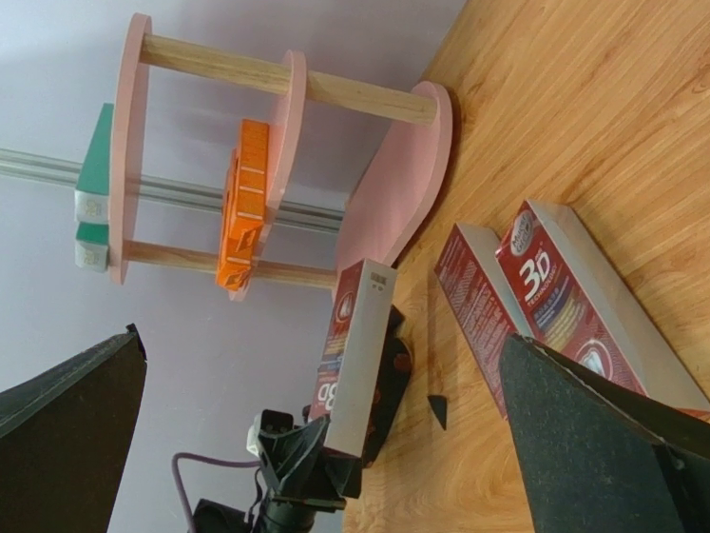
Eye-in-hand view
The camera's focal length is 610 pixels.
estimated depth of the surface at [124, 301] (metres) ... 0.953
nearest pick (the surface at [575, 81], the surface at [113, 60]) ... surface at [575, 81]
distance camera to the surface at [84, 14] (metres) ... 0.744
